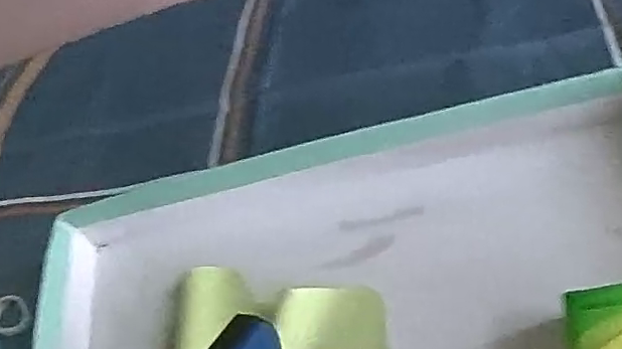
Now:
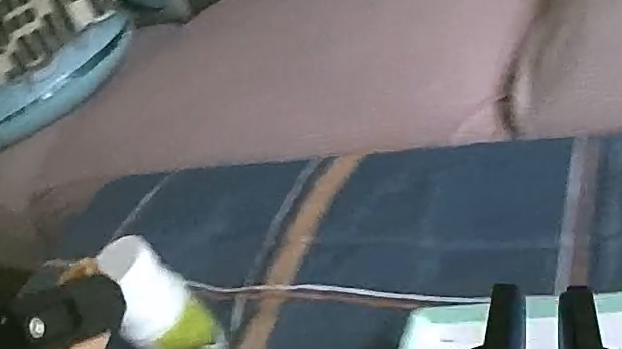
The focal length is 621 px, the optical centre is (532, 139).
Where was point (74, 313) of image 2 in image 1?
moved
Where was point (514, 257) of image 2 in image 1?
[173, 130]
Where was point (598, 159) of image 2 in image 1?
[269, 3]
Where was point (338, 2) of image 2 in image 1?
out of view
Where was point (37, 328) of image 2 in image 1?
moved
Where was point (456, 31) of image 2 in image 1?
out of view
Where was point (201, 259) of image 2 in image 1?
out of view
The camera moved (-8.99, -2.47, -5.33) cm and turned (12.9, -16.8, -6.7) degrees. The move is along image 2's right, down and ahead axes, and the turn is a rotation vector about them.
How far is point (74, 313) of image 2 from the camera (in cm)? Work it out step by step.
Same point in image 1: it moved, so can't triangulate
Estimated depth ~ 13.9 cm
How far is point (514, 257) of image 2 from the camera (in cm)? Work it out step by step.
Same point in image 1: (173, 130)
Lens distortion: too large to triangulate
Estimated depth ~ 37.7 cm
